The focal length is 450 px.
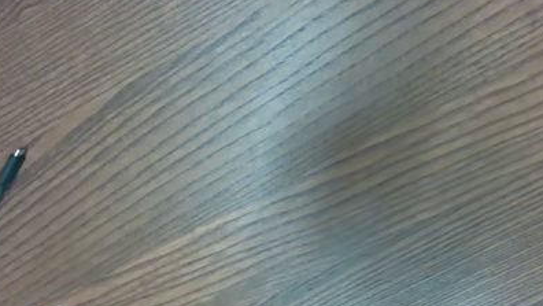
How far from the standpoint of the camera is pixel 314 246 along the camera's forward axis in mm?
335

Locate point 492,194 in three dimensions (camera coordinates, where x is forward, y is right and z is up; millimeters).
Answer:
(312, 162, -30)

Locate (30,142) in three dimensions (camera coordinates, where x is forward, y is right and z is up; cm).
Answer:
(35.5, -18.4, 0.8)

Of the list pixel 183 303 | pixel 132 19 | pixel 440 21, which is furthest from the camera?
pixel 183 303

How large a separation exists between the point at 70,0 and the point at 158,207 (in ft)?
0.536

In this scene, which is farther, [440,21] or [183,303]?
[183,303]

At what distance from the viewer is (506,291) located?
32.0 centimetres

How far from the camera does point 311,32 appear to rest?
317mm

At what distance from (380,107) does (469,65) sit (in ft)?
0.224

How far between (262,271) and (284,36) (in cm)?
17.6

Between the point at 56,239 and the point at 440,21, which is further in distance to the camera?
the point at 56,239

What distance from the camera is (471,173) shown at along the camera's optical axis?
0.313 metres

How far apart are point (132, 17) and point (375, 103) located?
7.30 inches

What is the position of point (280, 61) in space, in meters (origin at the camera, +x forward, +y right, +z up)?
(0.322, 0.007, 0.065)

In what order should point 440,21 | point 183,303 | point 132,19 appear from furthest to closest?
point 183,303 > point 132,19 > point 440,21

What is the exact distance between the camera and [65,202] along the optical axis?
1.174ft

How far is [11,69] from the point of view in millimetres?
350

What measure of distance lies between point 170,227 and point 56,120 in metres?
0.118

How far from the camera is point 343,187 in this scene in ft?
1.072

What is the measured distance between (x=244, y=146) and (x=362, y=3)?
0.430 feet

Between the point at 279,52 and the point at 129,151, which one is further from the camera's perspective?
the point at 129,151

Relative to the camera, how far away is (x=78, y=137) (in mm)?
350

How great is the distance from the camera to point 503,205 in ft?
1.025
